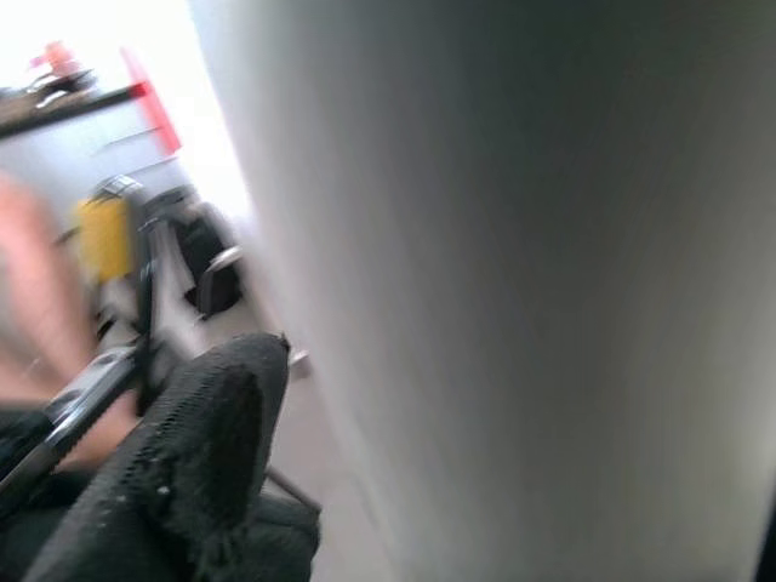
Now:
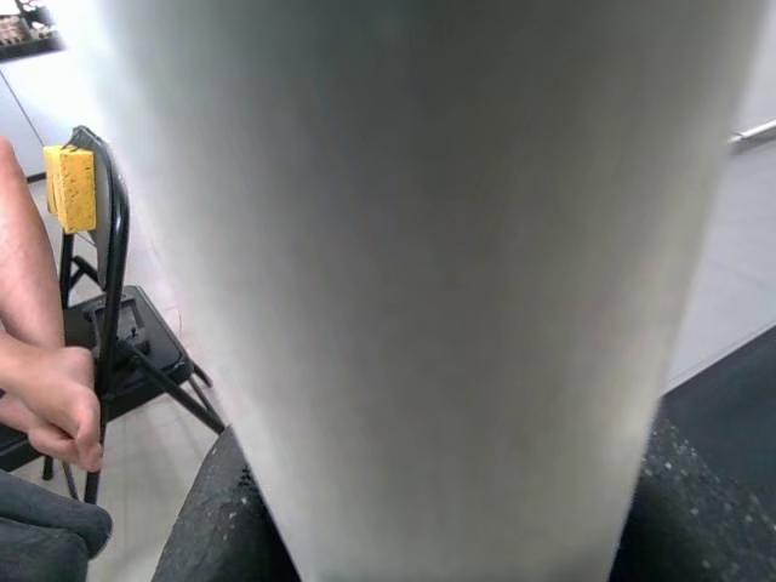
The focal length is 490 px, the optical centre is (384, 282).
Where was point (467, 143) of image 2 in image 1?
out of view
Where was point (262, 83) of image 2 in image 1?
out of view
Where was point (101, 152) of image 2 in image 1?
[133, 198]
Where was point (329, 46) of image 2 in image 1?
out of view
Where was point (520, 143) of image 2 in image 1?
out of view
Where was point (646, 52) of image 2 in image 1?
out of view
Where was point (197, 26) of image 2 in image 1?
out of view
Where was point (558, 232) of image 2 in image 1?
out of view
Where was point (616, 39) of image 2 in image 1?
out of view
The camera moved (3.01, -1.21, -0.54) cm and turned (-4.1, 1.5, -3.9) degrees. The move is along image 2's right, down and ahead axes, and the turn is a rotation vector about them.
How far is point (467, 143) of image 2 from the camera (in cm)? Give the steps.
Same point in image 1: out of view, so can't triangulate
Estimated depth ≈ 4.1 cm
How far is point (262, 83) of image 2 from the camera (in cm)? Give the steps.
Same point in image 1: out of view, so can't triangulate
Estimated depth ≈ 4.1 cm
